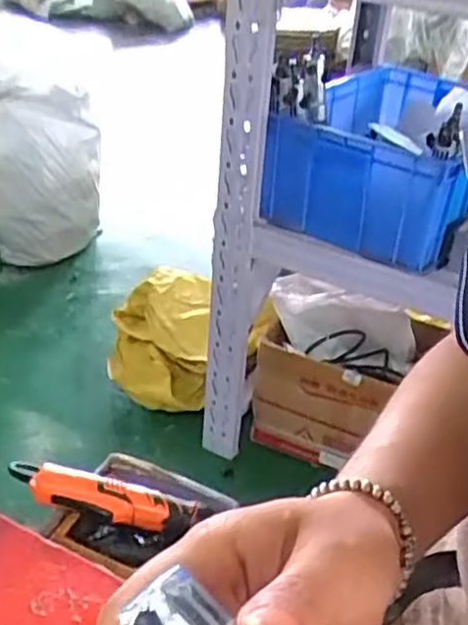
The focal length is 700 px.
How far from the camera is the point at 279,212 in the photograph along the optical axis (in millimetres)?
1307

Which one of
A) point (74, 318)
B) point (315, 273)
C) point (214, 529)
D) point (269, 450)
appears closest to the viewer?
point (214, 529)

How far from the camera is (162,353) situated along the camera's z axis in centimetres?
175.2

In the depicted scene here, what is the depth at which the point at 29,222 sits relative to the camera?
2.343m

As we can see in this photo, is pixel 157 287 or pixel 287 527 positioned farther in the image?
pixel 157 287

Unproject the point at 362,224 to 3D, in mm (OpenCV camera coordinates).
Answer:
(221, -151, 1203)

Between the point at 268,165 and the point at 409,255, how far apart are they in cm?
29.1

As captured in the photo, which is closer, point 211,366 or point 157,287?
point 211,366

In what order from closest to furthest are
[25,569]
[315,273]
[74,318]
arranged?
[25,569] → [315,273] → [74,318]

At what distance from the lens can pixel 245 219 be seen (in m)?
1.304

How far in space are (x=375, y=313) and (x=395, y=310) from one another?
47 millimetres

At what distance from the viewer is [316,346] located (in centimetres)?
162.4

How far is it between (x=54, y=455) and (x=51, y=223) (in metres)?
0.937

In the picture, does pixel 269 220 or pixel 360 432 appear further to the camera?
pixel 360 432

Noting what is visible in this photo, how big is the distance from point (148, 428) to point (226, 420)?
0.248 meters

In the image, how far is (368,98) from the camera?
60.81 inches

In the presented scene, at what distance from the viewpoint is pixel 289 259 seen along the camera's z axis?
1.421m

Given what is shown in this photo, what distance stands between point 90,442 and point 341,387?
63.8 cm

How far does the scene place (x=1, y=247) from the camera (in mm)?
2350

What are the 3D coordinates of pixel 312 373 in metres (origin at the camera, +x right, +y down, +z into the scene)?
(0.165, 0.128, 1.466)

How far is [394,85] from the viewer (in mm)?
1656

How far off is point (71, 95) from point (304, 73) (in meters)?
0.999

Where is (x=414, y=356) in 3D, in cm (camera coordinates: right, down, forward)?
(41.1, 10.1, 158.4)
